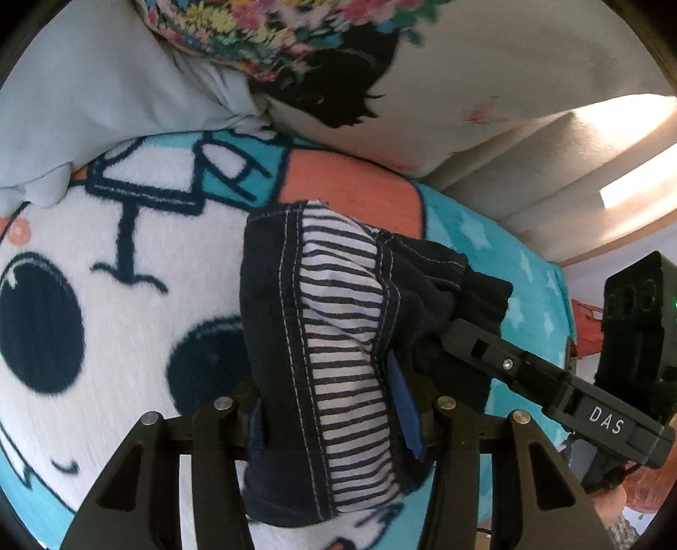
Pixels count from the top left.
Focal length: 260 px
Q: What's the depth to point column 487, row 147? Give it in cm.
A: 20.7 cm
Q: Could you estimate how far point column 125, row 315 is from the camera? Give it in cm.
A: 11.0 cm
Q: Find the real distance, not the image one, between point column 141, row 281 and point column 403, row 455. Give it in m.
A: 0.164 m
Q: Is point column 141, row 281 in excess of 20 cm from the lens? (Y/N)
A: N
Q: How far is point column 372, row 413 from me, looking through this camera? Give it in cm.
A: 9.6 cm
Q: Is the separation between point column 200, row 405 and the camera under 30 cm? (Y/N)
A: Y
